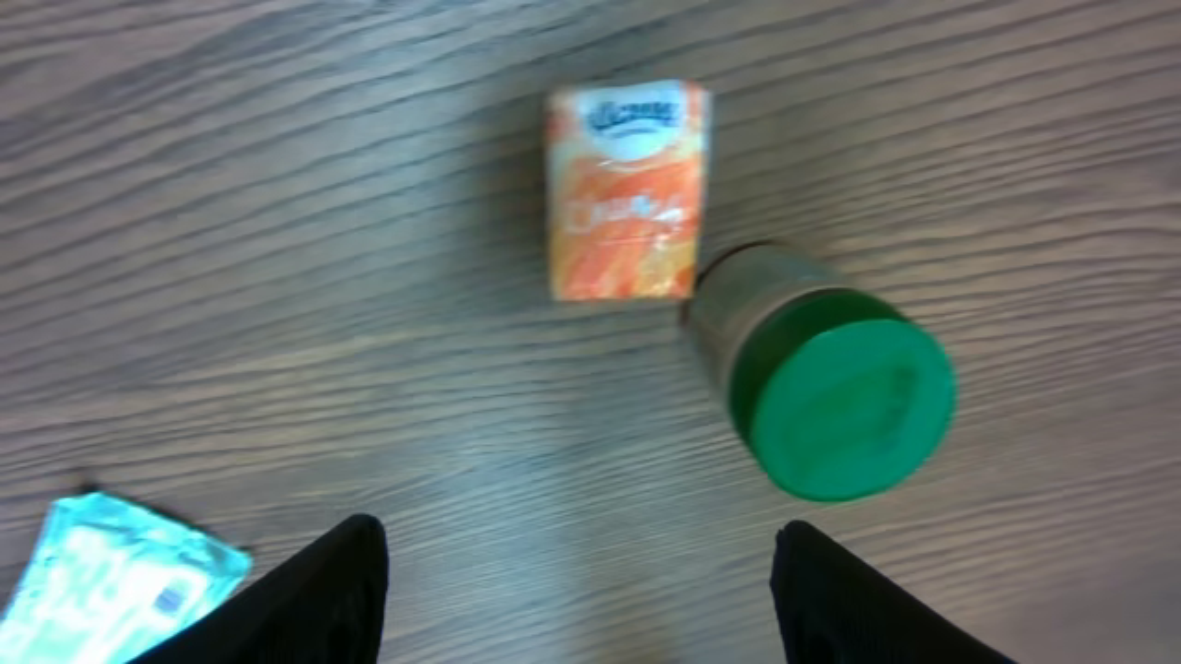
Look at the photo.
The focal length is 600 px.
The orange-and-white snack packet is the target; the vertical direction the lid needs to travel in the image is up.
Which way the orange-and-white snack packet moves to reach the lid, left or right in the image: right.
